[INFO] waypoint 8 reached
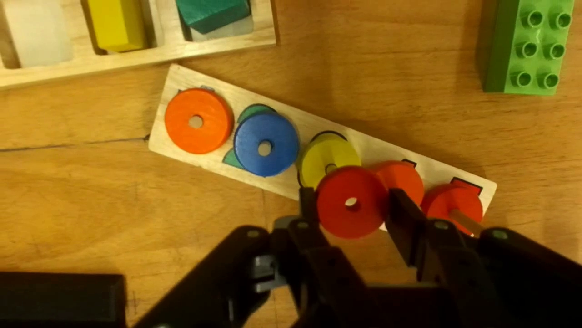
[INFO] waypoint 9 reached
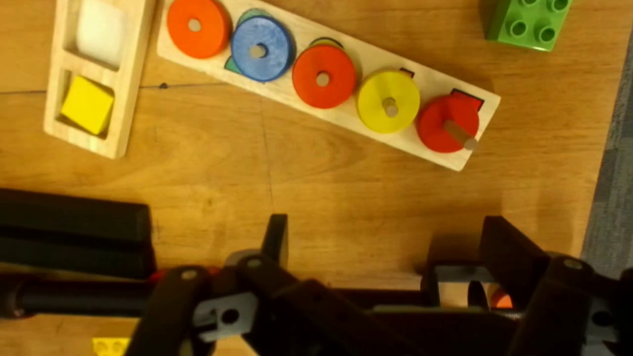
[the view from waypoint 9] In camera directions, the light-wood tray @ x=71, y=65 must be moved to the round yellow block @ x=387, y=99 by 0.208 m to the right, 0.029 m down and 0.027 m back.
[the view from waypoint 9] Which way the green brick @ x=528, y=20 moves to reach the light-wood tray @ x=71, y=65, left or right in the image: left.
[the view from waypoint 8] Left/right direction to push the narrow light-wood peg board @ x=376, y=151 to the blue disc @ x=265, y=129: left.
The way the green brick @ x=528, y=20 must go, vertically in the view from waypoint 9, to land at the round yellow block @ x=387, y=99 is down.
